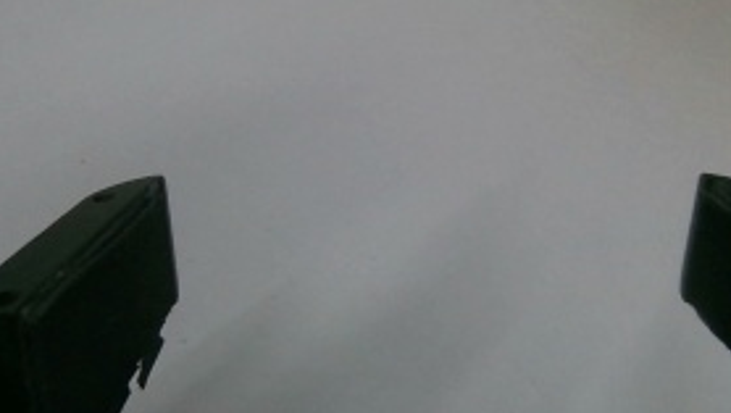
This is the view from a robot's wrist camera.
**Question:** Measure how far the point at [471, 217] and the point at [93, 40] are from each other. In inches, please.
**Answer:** about 5 inches

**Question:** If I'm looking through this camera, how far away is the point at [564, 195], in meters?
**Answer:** about 0.16 meters

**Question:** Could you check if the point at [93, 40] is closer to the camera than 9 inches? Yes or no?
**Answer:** yes

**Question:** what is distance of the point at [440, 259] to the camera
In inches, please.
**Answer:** about 6 inches

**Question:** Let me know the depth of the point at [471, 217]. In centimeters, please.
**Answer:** about 15 centimeters

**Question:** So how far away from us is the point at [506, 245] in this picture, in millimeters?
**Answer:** about 151 millimeters

